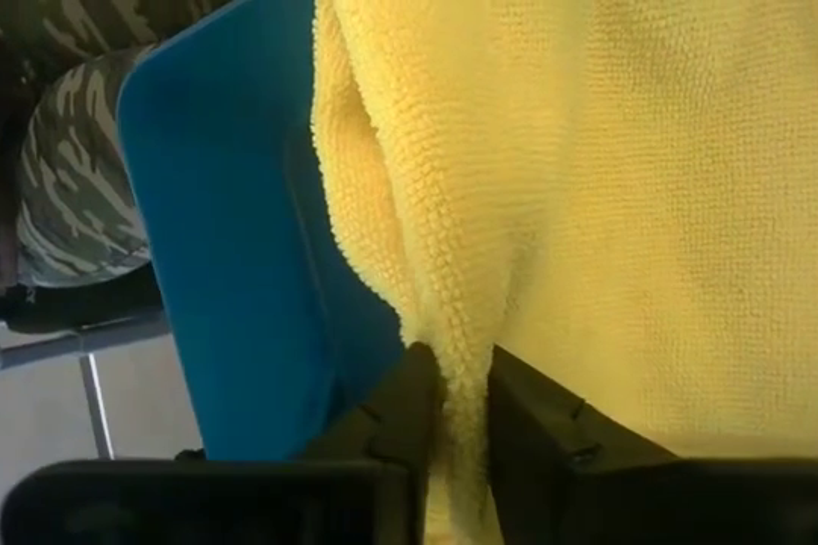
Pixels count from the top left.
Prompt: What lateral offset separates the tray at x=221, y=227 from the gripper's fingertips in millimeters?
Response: left: 72

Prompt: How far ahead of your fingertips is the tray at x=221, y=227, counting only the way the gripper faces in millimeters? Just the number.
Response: 64

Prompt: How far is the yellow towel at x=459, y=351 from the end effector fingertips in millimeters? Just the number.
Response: 21

